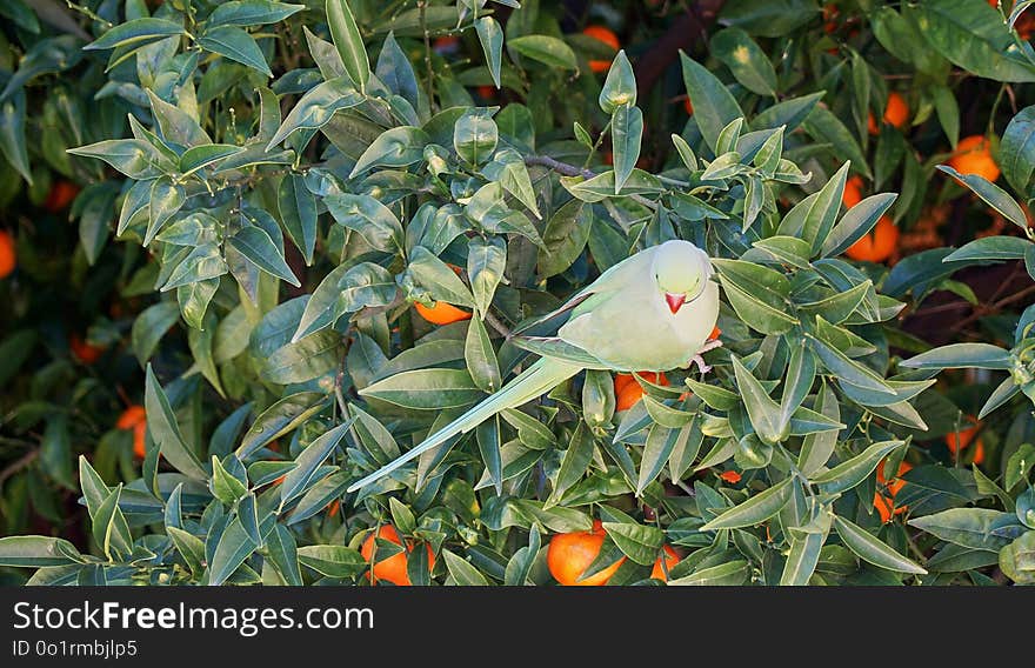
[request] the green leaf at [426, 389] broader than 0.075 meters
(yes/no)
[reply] no
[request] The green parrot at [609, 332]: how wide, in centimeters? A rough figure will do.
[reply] 7 centimeters
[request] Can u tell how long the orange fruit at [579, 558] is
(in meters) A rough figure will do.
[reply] 0.07 meters
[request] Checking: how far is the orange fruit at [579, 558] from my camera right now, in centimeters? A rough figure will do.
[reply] 132 centimeters
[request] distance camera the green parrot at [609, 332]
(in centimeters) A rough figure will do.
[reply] 118 centimeters
